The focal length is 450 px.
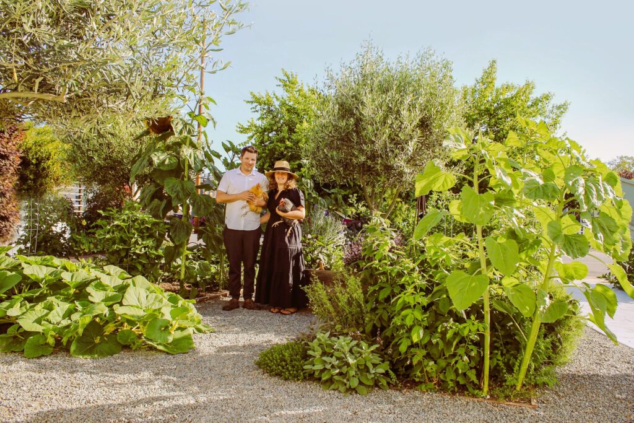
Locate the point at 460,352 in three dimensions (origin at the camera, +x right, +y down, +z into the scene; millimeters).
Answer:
(874, 857, 2732)

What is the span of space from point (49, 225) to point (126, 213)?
4047mm

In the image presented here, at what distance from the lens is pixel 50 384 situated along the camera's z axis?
9.28 feet

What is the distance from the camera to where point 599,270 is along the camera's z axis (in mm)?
11414

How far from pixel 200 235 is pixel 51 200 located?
5431mm

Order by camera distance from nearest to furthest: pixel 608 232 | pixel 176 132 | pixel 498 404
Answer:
1. pixel 608 232
2. pixel 498 404
3. pixel 176 132

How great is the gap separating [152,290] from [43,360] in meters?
0.98

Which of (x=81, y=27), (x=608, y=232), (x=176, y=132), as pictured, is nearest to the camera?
(x=608, y=232)

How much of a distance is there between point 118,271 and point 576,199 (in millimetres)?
3804

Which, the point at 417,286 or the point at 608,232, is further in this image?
the point at 417,286

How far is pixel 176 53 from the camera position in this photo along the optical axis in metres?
4.01

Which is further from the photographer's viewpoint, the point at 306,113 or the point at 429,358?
the point at 306,113

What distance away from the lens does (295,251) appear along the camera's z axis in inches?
199

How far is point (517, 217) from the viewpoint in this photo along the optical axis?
101 inches

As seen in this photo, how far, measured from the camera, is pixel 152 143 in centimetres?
532

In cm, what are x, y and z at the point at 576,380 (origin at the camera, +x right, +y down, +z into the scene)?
(185, 120, 320)

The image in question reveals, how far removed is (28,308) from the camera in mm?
3535

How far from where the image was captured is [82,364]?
3.19 m

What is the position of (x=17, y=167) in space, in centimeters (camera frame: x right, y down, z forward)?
(-809, -119, 1217)

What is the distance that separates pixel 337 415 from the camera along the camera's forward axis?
2.50m

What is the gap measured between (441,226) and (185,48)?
6933 millimetres

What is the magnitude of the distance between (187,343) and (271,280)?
65.3 inches

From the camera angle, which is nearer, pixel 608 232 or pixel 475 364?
pixel 608 232
